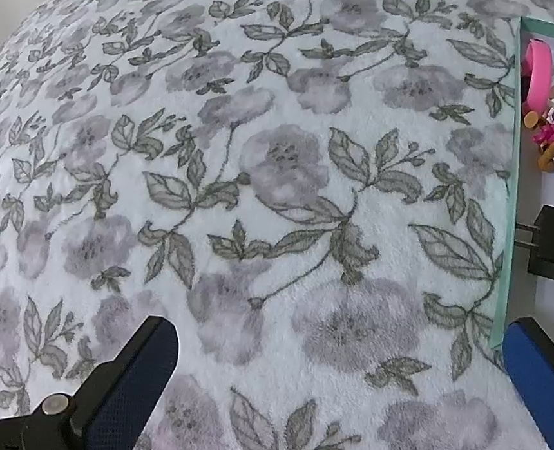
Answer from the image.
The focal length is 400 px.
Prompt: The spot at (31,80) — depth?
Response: Approximately 48.0 cm

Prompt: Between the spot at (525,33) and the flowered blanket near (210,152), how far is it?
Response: Approximately 30.6 cm

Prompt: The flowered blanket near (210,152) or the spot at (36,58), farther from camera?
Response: The spot at (36,58)

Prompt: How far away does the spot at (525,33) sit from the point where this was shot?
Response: Approximately 28.2 cm

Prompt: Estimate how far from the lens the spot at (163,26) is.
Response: Approximately 43.8 cm

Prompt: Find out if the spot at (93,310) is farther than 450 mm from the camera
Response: No

